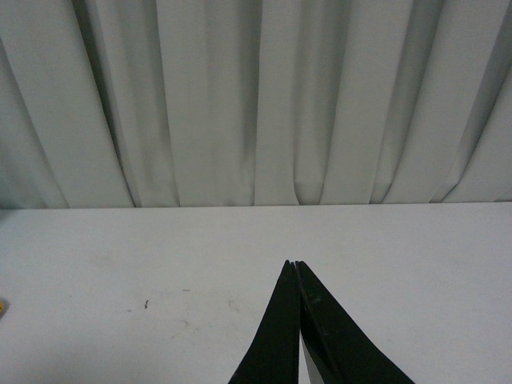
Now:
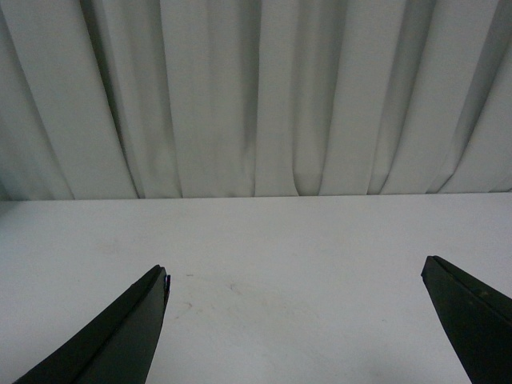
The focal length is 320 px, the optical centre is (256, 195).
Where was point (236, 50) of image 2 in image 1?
[235, 55]
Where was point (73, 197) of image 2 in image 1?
[67, 205]
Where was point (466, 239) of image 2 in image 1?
[473, 251]
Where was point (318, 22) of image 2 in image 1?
[320, 28]
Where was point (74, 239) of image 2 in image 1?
[67, 250]
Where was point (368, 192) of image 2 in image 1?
[370, 201]
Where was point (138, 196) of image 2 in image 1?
[134, 205]
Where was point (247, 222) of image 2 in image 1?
[246, 233]
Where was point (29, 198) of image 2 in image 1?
[22, 206]
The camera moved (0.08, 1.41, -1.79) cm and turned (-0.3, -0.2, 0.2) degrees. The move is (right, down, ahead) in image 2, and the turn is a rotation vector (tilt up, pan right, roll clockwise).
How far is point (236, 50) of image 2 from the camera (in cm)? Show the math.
Same point in image 1: (235, 55)
Lens distortion: small
Without the rotation = (235, 55) rotated by (0.3, 0.2, -0.2) degrees = (236, 53)
Disparity in y = 53 - 50 = 3 px, too small to triangulate
Depth ≈ 47.7 cm
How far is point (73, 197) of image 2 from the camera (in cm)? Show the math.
Same point in image 1: (67, 205)
Lens distortion: small
Without the rotation = (67, 205) rotated by (0.3, 0.2, -0.2) degrees = (69, 204)
Disparity in y = 204 - 197 = 7 px, too small to triangulate
Depth ≈ 65.1 cm
